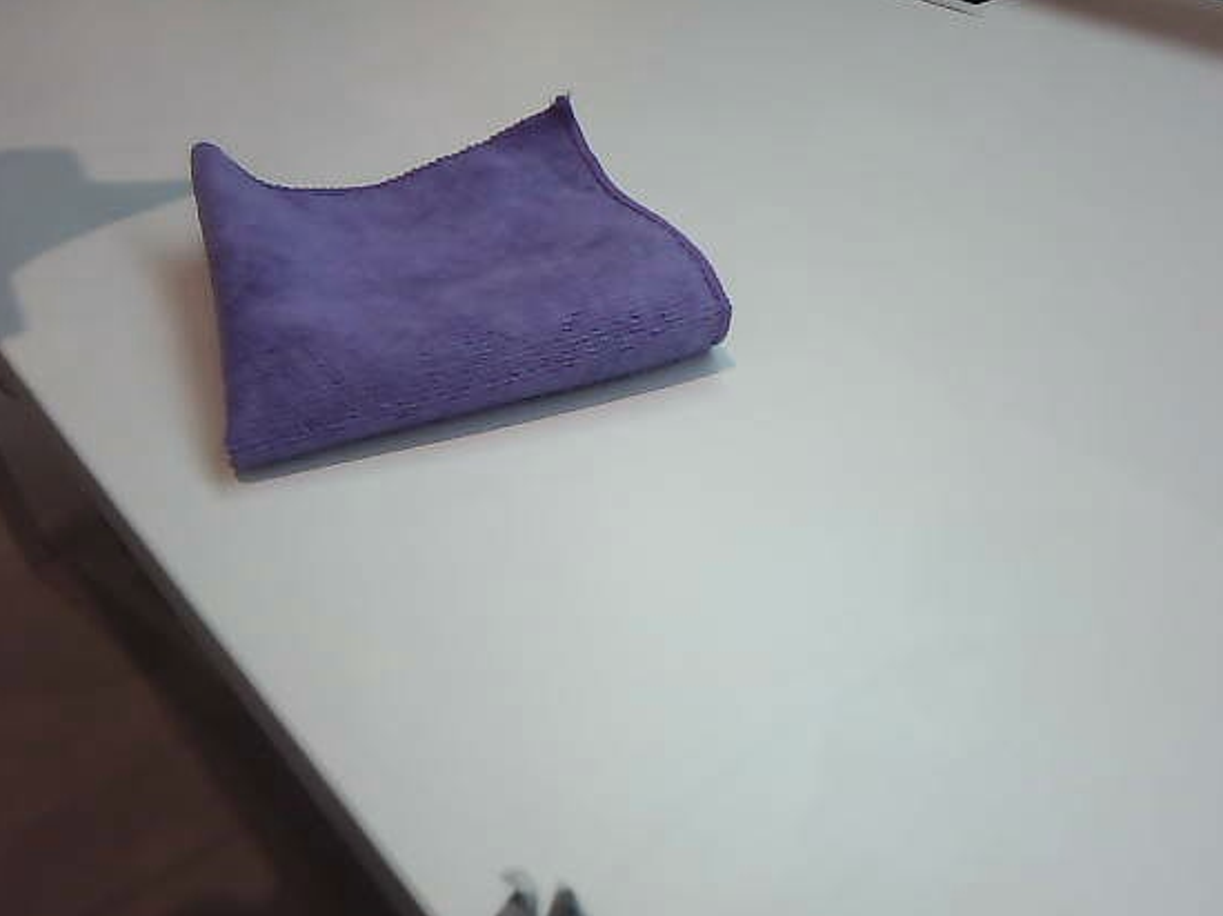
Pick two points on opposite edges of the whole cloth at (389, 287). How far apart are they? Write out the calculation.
Physical size ≈ 14.6 cm
Edge pixels: (217, 310), (696, 248)
Size in the image = √((696 − 217)² + (310 − 248)²) = 483 px
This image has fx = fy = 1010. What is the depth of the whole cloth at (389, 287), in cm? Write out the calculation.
Distance = focal length × physical size ÷ size in the image = 1010 × 14.6 ÷ 483 = 30.5 cm
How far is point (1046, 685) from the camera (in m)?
0.231
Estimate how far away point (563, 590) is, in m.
0.250
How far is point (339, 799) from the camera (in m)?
0.207
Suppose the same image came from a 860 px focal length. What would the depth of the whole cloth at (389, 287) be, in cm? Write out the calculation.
Distance = focal length × physical size ÷ size in the image = 860 × 14.6 ÷ 483 = 26.0 cm
